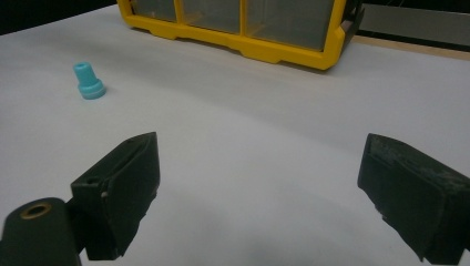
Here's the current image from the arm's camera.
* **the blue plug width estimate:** 1.0 in
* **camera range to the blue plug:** 10.6 in
